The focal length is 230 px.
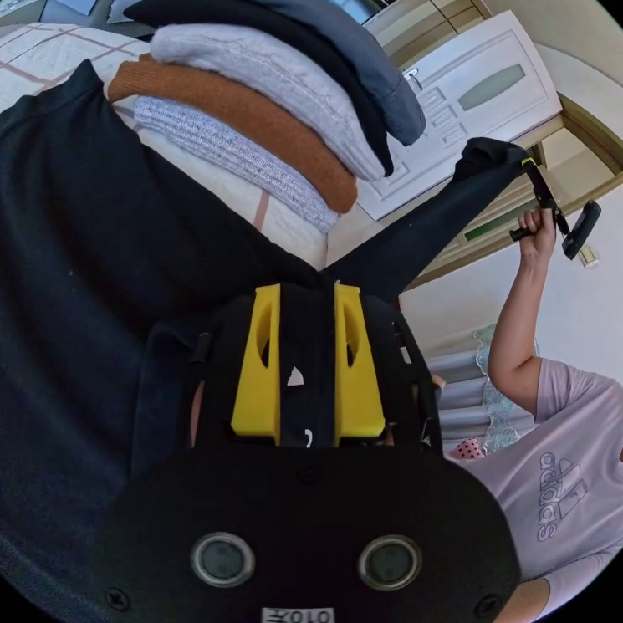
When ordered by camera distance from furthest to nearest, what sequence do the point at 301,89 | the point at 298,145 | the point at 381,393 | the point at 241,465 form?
1. the point at 298,145
2. the point at 301,89
3. the point at 381,393
4. the point at 241,465

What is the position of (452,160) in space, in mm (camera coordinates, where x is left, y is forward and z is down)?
(-1254, 1559, -1268)

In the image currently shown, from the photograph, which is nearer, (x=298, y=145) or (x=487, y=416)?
(x=298, y=145)

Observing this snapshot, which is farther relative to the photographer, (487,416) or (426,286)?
(426,286)

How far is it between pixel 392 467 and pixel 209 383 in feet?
0.20

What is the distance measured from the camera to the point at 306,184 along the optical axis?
0.36m

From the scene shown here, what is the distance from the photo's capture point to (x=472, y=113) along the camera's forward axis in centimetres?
114.6

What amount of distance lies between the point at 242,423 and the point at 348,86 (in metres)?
0.37

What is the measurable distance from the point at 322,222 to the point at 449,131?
1.89 m

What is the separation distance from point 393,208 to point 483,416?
193.3 cm

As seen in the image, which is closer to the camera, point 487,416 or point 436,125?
point 487,416

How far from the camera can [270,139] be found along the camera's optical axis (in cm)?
27.5

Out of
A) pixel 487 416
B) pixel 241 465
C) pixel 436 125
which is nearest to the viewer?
pixel 241 465

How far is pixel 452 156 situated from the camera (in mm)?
1526

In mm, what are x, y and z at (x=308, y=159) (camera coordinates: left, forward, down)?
(1, 307, -228)

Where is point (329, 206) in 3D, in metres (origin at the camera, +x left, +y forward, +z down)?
(-0.035, 0.401, -0.191)

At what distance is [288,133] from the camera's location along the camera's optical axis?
0.878ft

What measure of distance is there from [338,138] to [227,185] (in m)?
0.18

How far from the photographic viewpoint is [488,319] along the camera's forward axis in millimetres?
1226

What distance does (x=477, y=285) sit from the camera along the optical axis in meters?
1.32

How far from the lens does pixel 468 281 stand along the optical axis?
137.2 cm

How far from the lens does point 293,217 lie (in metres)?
0.40

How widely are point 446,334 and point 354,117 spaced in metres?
1.50
